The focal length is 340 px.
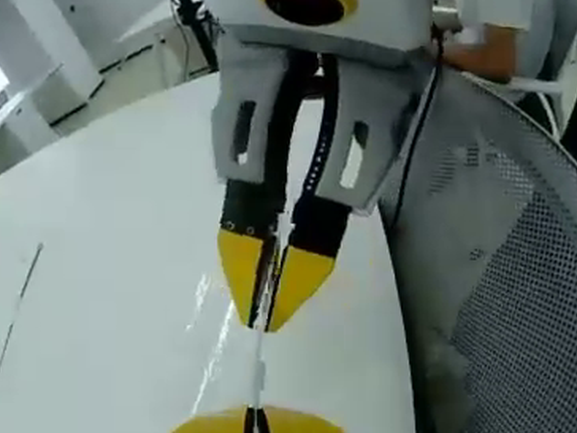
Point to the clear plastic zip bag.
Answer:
(259, 357)

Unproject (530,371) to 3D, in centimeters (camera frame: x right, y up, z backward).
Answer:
(17.2, -9.9, -17.0)

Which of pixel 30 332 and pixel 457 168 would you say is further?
pixel 30 332

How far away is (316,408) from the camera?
246mm

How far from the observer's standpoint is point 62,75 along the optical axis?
286.2 centimetres

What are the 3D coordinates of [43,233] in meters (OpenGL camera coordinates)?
(-0.480, -0.022, -0.537)

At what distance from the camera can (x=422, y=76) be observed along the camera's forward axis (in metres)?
0.120

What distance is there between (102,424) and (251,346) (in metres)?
0.191

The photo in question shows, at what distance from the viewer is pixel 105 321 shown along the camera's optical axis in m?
0.357

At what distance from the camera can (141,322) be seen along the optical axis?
344mm

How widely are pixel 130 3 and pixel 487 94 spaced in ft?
15.438

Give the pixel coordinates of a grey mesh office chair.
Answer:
(528, 344)

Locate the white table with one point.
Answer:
[83, 344]

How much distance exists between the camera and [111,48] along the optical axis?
148.63 inches

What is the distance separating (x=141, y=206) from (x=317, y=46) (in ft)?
1.441

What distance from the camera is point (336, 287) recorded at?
31.6 centimetres

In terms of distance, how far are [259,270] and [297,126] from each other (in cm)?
39.1

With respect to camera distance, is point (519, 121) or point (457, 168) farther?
point (457, 168)

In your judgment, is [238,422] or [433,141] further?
[433,141]

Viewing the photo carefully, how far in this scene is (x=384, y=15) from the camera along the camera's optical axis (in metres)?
0.086
